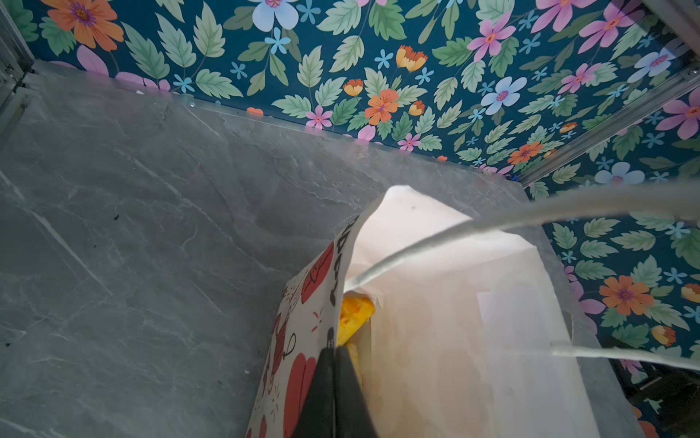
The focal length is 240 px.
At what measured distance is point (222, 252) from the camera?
34.6 centimetres

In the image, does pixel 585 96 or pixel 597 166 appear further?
pixel 597 166

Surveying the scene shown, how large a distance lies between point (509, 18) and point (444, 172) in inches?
11.96

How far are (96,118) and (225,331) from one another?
346 mm

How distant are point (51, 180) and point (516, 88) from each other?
809 millimetres

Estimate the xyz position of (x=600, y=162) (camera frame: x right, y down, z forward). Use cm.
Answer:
(71.1, -15.1, 65.5)

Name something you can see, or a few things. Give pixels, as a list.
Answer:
- white cord handle [418, 247]

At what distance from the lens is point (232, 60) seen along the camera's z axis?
0.412 m

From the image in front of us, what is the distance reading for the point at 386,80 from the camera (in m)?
0.476

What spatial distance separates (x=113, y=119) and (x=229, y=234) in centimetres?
23.8

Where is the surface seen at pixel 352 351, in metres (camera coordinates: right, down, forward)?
(0.019, 0.139, 0.282)

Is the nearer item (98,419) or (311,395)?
(311,395)

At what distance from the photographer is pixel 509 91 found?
53.0 centimetres

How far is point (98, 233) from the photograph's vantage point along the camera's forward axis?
0.300 meters

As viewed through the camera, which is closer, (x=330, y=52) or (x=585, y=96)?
(x=330, y=52)

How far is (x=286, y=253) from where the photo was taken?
0.381 metres

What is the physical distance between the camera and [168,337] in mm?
284

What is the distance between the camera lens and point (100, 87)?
1.255 ft
